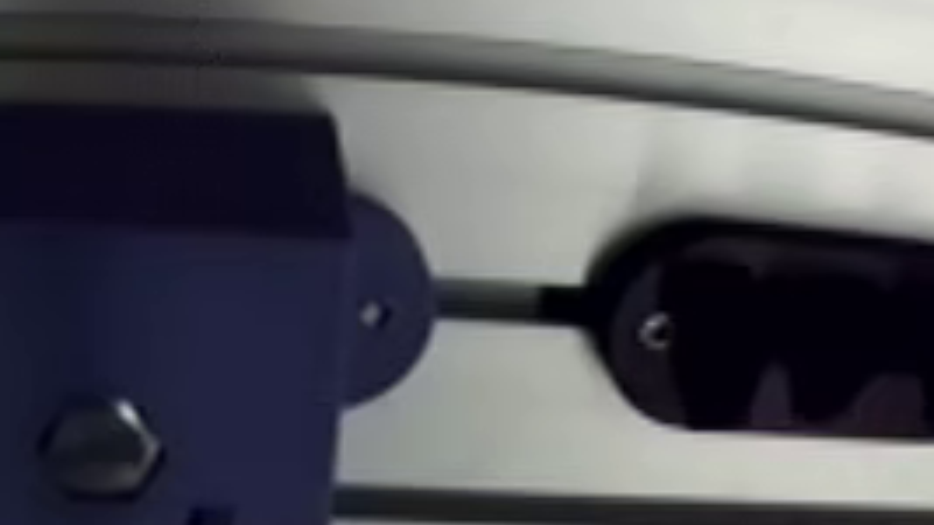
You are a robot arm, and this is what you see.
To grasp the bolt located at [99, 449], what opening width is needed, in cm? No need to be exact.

Somewhere near 2 cm.

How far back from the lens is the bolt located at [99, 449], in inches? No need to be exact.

Looks like 8 in.

